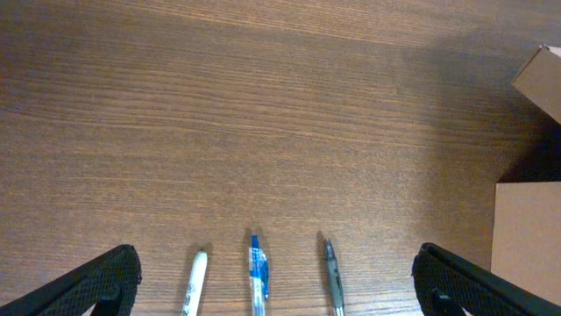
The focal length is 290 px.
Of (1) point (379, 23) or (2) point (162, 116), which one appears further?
(1) point (379, 23)

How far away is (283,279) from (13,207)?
0.224 metres

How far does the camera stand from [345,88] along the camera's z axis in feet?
0.907

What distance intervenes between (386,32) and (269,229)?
0.750 feet

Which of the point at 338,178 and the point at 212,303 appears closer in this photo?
the point at 212,303

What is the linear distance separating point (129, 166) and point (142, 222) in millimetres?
48

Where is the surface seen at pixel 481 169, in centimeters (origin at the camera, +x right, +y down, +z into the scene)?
(20.3, 1.1, 28.6)

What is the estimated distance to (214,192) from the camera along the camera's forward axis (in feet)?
0.808

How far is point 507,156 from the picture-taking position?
0.960ft

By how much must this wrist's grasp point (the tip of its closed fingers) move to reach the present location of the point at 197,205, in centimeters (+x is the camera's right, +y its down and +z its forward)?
(-7.0, 0.6, 14.7)

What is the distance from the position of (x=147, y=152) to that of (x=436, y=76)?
0.952 ft

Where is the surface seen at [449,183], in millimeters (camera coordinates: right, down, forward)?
(166, 24, 279)

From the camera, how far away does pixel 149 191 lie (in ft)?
0.783

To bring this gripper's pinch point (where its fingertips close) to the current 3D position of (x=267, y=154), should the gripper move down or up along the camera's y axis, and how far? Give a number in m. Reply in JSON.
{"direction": "up", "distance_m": 0.038}

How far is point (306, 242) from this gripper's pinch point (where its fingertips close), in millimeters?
163

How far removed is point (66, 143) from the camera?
0.234 m

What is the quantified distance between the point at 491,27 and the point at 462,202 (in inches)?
7.79

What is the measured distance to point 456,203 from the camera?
277mm

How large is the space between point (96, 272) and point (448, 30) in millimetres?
364

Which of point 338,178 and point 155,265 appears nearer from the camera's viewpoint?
point 155,265

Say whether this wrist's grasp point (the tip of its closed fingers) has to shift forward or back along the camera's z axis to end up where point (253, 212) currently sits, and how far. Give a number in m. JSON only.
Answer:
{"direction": "forward", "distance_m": 0.153}

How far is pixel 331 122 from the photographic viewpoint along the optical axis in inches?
10.61

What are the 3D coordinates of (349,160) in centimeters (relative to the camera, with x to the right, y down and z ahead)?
(6.4, 0.1, 26.7)

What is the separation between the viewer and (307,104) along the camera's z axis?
10.57 inches

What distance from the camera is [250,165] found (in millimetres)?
253
